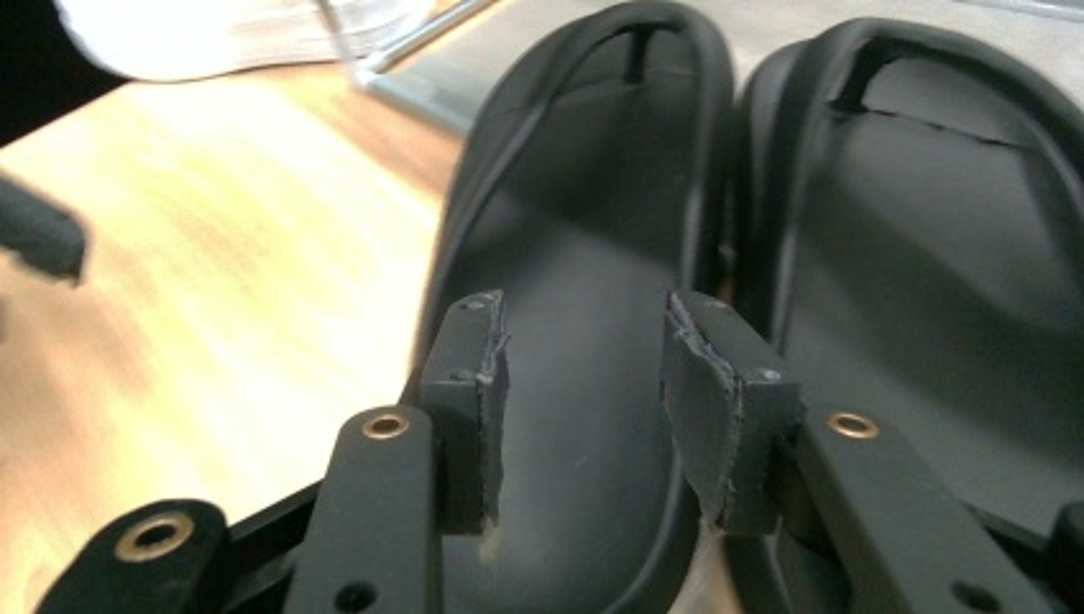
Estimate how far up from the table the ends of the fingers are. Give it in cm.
8.3cm
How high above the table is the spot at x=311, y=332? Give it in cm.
0.0cm
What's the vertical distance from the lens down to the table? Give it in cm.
17.7cm
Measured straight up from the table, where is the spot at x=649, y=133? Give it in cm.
4.0cm
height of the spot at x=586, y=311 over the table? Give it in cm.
2.9cm
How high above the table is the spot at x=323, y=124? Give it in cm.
0.0cm
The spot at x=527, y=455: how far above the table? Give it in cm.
2.1cm
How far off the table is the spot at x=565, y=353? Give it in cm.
2.6cm
